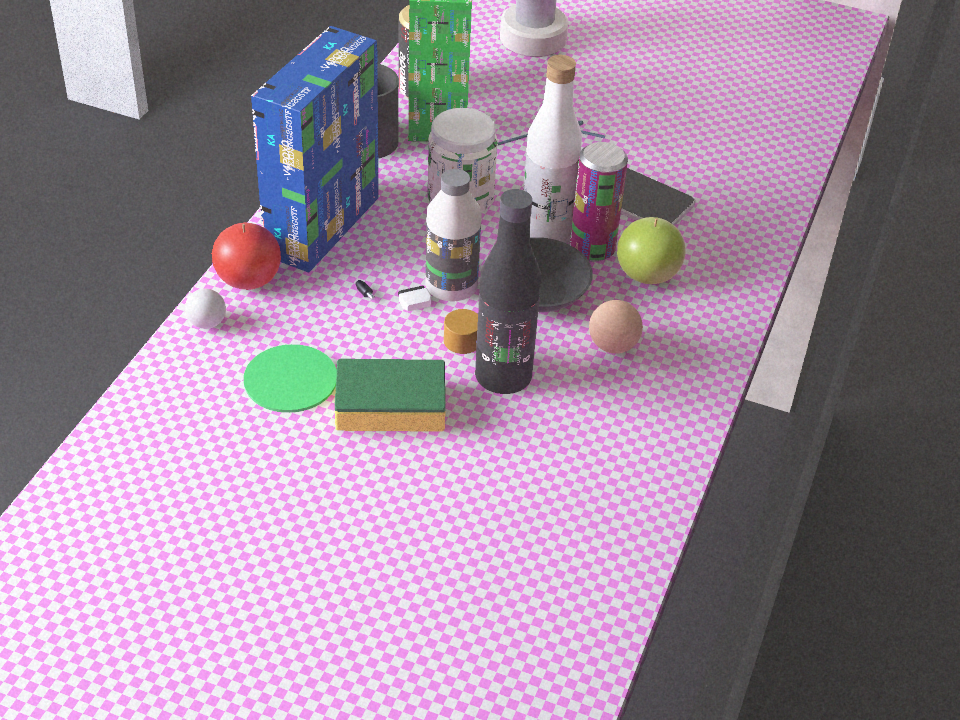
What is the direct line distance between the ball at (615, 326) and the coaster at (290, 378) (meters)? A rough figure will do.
0.3 m

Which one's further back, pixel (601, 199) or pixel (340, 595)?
pixel (601, 199)

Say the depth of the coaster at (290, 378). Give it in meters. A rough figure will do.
1.5 m

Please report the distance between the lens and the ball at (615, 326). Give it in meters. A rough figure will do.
1.5 m

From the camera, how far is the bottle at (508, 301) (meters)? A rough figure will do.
1.4 m

